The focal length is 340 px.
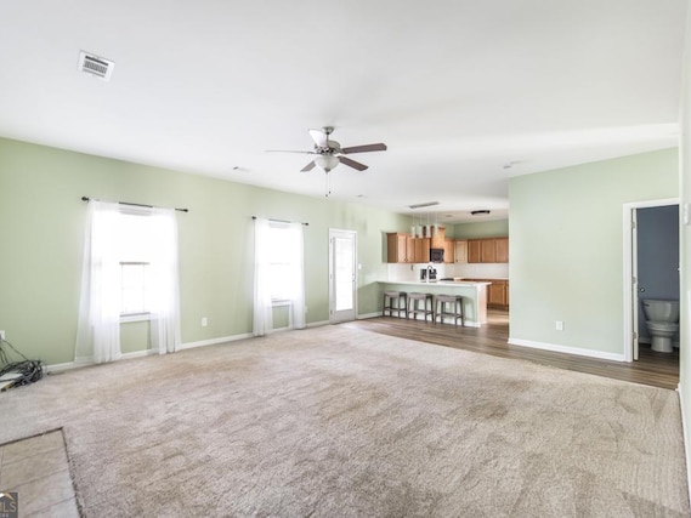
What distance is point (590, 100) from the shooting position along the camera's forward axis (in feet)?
10.2

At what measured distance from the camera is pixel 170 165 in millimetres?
4863

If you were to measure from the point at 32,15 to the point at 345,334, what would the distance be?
5543 mm

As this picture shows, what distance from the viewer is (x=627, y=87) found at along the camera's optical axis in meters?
2.92

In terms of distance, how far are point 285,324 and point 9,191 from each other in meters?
4.45

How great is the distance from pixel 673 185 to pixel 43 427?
7067mm

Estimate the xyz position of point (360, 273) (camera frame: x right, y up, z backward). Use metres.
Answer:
(0.34, -0.36, -8.34)

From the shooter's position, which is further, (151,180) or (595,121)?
(151,180)

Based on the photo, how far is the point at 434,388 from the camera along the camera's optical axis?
361 cm

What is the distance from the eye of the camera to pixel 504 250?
10.5 metres

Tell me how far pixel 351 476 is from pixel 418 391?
62.5 inches

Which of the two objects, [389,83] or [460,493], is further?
[389,83]

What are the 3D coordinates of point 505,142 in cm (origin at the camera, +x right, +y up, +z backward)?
(188, 138, -413)

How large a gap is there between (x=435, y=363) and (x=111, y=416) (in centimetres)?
361

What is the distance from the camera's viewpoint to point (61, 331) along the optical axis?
4078 millimetres

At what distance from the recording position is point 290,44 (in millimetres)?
2262

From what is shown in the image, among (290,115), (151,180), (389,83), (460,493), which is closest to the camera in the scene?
(460,493)

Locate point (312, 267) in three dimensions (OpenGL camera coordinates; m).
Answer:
(-0.70, -0.18, -7.17)

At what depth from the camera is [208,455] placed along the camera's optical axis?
7.57ft

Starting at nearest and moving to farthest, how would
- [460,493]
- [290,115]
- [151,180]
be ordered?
1. [460,493]
2. [290,115]
3. [151,180]

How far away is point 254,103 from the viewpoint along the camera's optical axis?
305 cm

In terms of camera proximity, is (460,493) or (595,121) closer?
(460,493)

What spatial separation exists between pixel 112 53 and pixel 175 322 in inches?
144
